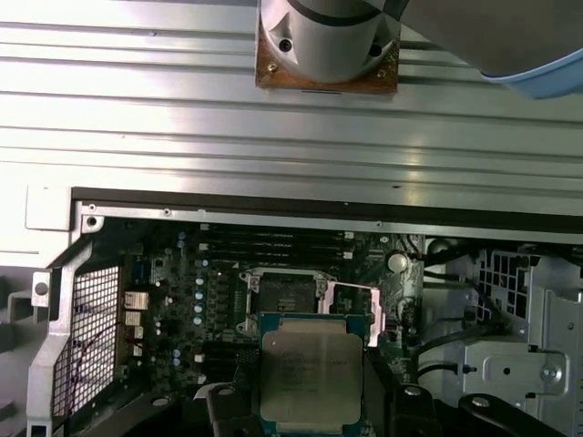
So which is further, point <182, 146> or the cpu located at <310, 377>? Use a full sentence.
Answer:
For point <182, 146> versus the cpu located at <310, 377>, the deeper object is point <182, 146>.
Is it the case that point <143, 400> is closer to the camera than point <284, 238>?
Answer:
Yes
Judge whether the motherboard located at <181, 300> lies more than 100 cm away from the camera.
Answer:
No
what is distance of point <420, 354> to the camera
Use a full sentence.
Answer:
The estimated depth of point <420, 354> from the camera is 36.0 cm.
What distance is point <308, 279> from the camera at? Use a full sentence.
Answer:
Seen from the camera, point <308, 279> lies at a depth of 37.9 cm.
